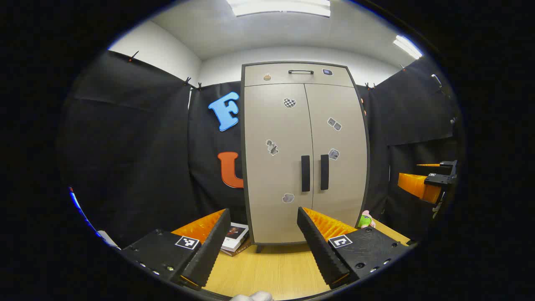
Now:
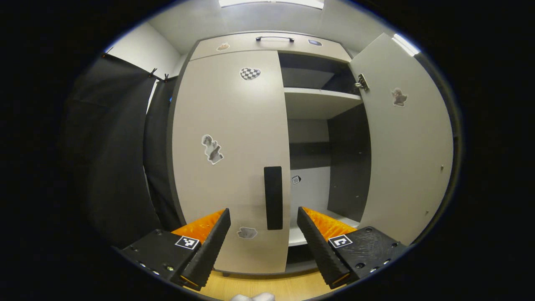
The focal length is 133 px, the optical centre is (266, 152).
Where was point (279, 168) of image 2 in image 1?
[309, 157]
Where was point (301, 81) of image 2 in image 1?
hidden
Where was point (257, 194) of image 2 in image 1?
[296, 172]
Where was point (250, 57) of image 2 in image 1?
[287, 89]
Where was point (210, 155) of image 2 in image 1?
[271, 151]
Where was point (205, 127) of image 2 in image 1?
[267, 135]
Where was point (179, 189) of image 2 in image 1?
[248, 172]
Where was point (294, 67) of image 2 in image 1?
hidden
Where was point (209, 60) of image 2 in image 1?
[260, 89]
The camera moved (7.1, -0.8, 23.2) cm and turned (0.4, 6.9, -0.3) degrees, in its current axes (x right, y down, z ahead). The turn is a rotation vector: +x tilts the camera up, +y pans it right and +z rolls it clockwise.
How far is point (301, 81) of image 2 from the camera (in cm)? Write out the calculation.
In image 1: hidden, so can't triangulate
Depth by eye ≈ 47.0 cm
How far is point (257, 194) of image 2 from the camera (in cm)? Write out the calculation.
In image 1: (296, 172)
Lens distortion: too large to triangulate
Depth by eye ≈ 25.2 cm
